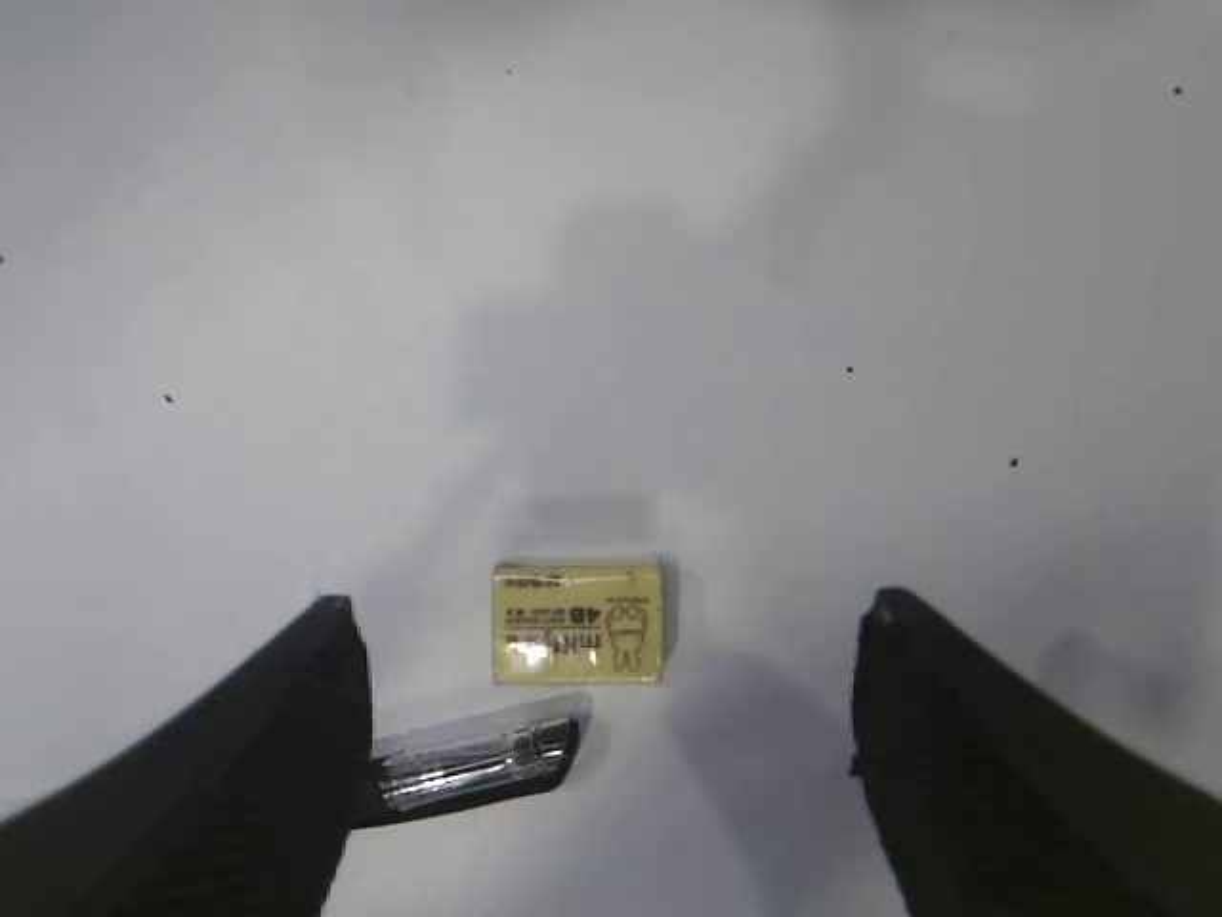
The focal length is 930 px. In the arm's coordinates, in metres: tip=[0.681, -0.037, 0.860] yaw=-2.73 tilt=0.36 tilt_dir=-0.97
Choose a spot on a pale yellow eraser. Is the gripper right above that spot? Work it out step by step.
Pale yellow eraser: pixel (569, 621)
Spot straight below the gripper: (622, 526)
Offset right in the image ≈ -0.009 m
Offset up in the image ≈ -0.015 m
Image right, in the arm's axes = (cos(yaw), sin(yaw)) = (cos(-2.73), sin(-2.73)) = (-0.916, -0.400)
Image up, in the arm's axes = (-sin(yaw), cos(yaw)) = (0.400, -0.916)
Move = offset right × image right + offset up × image up = -0.009 × (-0.916, -0.400) + (-0.015) × (0.400, -0.916) = (0.002, 0.017) m
Goal = tip + move = (0.681, -0.037) + (0.002, 0.017) = (0.683, -0.020) m
Length of the move = √(0.002² + 0.017²) = 0.017 m
Lined up (within 0.02 m)? 0.017 < 0.02, so yes
